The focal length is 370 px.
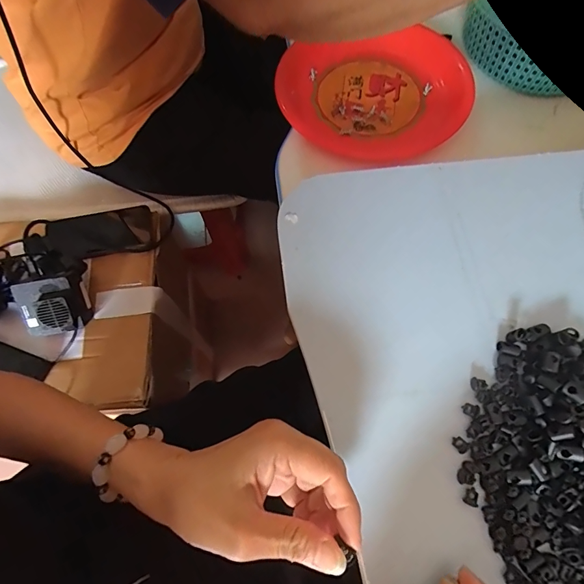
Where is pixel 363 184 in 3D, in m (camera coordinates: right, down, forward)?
(0.064, -0.096, 0.331)

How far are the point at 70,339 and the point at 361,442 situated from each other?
0.45 metres

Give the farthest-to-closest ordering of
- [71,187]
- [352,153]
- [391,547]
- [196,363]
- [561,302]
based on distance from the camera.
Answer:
[196,363]
[71,187]
[352,153]
[561,302]
[391,547]

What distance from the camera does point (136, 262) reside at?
580mm

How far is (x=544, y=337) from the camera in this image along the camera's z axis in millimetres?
288

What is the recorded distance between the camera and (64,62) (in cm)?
44.5

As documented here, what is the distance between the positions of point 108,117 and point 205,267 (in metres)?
0.52

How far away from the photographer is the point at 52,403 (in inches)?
12.26

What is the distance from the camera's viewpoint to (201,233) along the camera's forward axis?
3.537ft

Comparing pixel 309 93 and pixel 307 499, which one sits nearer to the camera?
pixel 307 499

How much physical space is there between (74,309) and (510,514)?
0.53 metres

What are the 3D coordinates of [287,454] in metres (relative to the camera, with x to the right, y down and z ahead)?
(-0.003, 0.096, 0.220)

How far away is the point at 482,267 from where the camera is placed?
1.034 feet

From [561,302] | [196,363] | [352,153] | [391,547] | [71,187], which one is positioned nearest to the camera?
[391,547]

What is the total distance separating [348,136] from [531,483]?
37.7cm

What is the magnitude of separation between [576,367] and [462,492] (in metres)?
0.12

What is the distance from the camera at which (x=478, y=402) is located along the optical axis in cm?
27.6

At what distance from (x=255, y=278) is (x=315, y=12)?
2.720 feet

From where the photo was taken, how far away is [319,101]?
45.2 cm

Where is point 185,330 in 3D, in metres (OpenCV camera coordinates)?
(-0.206, 0.074, 0.717)

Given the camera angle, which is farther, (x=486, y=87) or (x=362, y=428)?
(x=486, y=87)

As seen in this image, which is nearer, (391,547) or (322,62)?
(391,547)

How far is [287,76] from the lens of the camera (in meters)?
0.45
